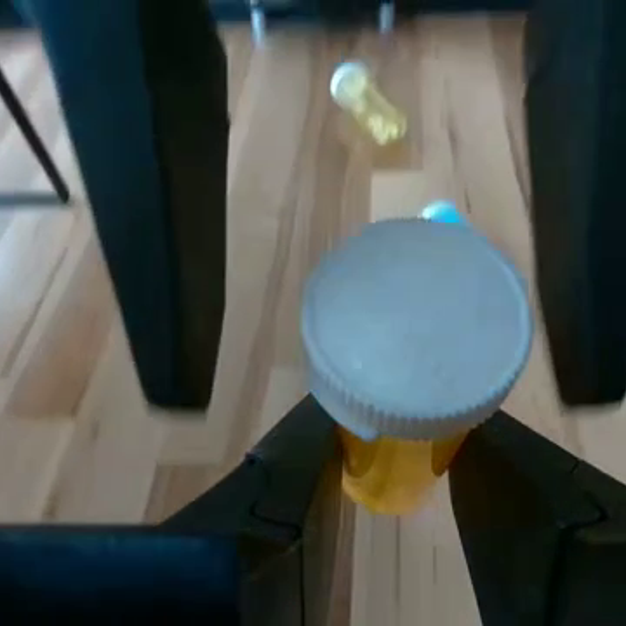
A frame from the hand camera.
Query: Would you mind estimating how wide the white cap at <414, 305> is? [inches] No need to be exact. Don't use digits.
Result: One inch.
